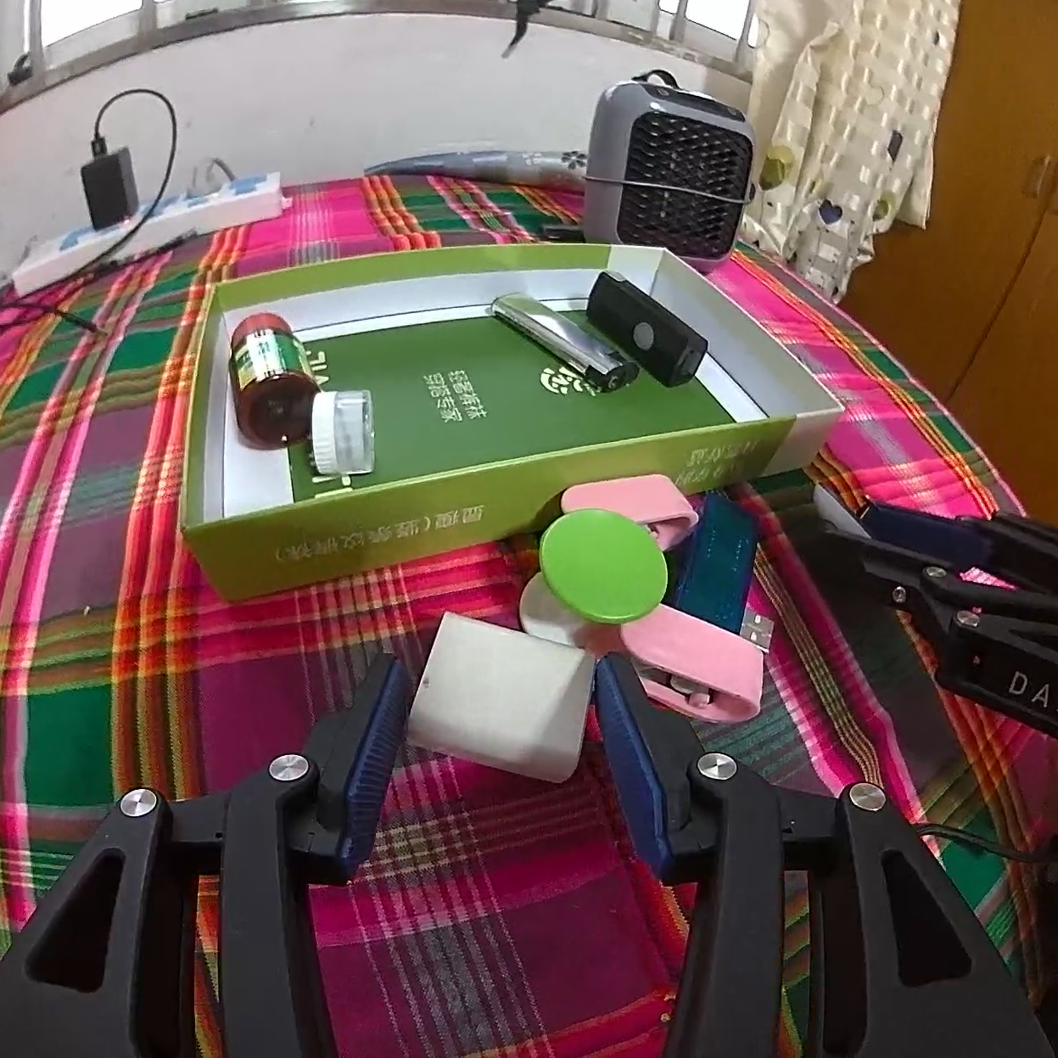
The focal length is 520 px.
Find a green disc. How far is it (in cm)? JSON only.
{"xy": [602, 564], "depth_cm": 12.7}
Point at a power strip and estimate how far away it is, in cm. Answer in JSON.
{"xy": [151, 223], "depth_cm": 29.4}
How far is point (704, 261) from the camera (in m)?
0.308
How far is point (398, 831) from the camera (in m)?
0.109
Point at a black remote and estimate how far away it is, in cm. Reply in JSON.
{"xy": [647, 339], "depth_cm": 22.2}
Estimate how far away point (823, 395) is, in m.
0.187
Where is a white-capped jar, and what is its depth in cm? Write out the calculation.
Pixel: (342, 433)
Endpoints: (342, 391), (342, 477)
Apparent size = 477 - 391 = 86 px
Actual size: about 2.7 cm
Depth = focal length * actual size / apparent size = 520 * 2.7 / 86 = 16.3 cm
